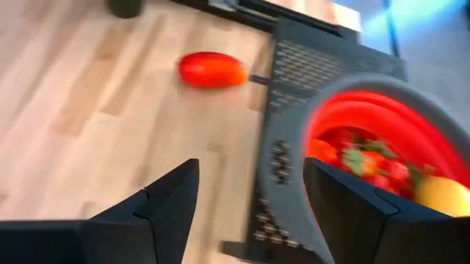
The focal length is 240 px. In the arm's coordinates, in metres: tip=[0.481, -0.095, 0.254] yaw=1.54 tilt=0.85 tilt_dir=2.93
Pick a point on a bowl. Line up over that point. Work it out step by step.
Bowl: pixel (367, 125)
Spot straight below the gripper: (203, 225)
Gap right in the picture ≈ 0.151 m
Gap up in the picture ≈ 0.088 m
Picture right, in the arm's axes = (cos(yaw), sin(yaw)) = (cos(1.54), sin(1.54)) = (0.031, 1.000)
Picture up, in the arm's axes = (-sin(yaw), cos(yaw)) = (-1.000, 0.031)
Move = gap right · picture right + gap up · picture up = 0.151 · (0.031, 1.000) + 0.088 · (-1.000, 0.031) = (-0.083, 0.154) m
New position = tip + move = (0.481, -0.095) + (-0.083, 0.154) = (0.398, 0.059) m
Distance to move = √((-0.083)² + 0.154²) = 0.175 m
Lined up before moving (within 0.02 m)? 0.175 ≥ 0.02, so no
